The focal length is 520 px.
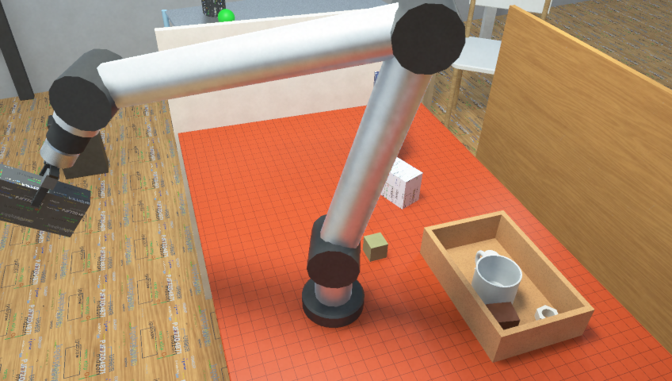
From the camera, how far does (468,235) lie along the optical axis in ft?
3.879

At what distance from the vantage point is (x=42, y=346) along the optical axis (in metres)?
1.820

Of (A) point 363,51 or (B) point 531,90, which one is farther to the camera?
(B) point 531,90

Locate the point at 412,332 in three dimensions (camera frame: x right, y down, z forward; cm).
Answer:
(14.7, 27.3, 100.4)

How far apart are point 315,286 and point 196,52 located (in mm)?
490

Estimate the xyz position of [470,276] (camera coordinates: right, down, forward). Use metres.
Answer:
(0.288, 0.184, 1.121)

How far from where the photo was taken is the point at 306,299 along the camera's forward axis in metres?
1.018

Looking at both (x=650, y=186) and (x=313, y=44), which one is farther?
(x=650, y=186)

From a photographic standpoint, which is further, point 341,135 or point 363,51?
point 341,135

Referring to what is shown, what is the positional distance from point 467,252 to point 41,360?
149.2 cm

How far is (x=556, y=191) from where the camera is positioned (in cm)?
165.6

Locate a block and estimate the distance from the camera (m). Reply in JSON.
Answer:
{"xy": [375, 247], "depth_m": 1.131}

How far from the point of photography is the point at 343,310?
99.9 centimetres

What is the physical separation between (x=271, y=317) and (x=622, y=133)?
102.6cm

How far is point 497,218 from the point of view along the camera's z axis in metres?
1.181

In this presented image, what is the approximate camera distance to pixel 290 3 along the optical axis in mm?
1972

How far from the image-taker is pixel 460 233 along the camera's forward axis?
1.169m

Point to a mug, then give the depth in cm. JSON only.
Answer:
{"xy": [497, 275], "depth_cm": 109.6}

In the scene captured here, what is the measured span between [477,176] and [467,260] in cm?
33.7
